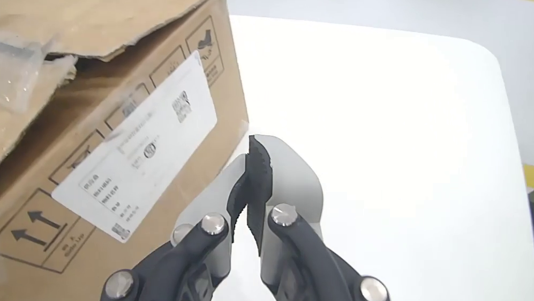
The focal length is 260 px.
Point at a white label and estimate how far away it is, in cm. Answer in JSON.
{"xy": [135, 149], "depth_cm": 16.5}
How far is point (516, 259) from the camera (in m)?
0.202
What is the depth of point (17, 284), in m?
0.122
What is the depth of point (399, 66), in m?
0.349
